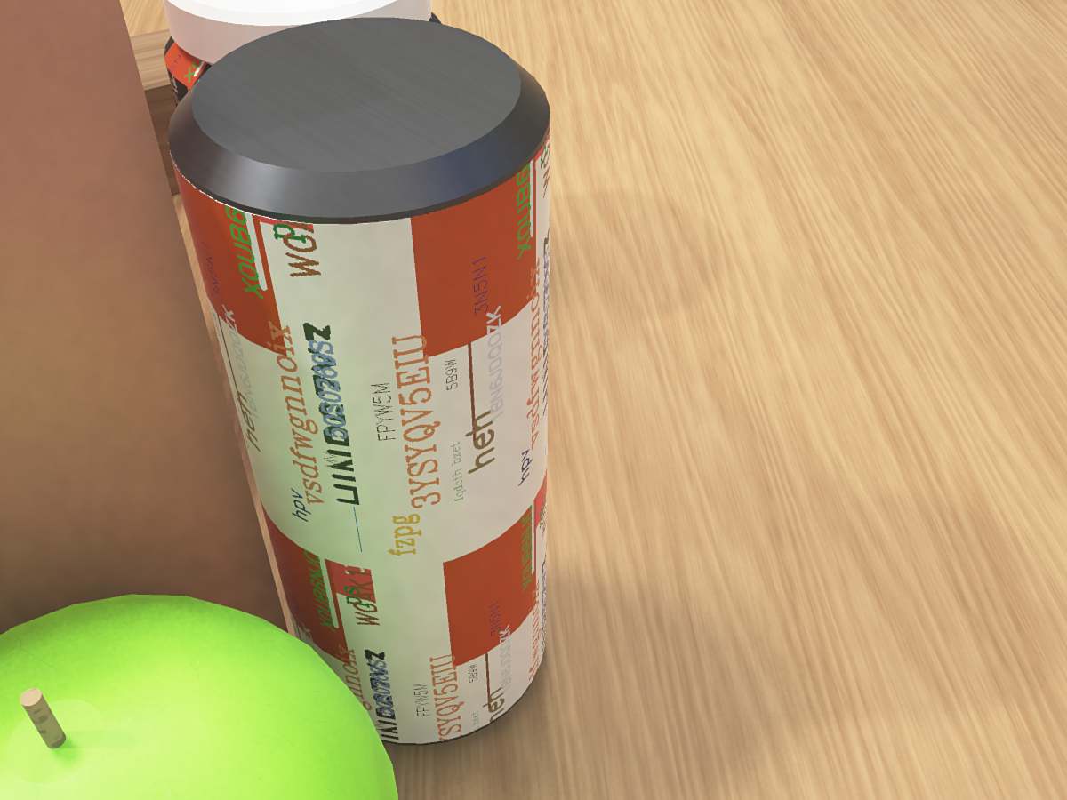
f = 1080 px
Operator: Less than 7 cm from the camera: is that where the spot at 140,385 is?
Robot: no
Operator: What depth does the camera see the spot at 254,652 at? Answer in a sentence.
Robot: The spot at 254,652 appears at a camera distance of 16.0 cm.
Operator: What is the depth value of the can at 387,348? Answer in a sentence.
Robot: The can at 387,348 has a depth from the camera of 14.8 cm.
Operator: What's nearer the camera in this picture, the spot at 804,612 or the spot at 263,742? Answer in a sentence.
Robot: From the camera's viewpoint, the closer of the spot at 804,612 and the spot at 263,742 is the spot at 263,742.
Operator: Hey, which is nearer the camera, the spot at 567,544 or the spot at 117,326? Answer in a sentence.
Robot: Of the spot at 567,544 and the spot at 117,326, the lower depth value goes to the spot at 117,326.
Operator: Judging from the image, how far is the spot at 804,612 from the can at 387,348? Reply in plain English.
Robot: Straight-line distance, the spot at 804,612 to the can at 387,348: 14.0 cm.
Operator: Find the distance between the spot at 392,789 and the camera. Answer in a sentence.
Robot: The distance between the lens and the spot at 392,789 is 16.8 cm.
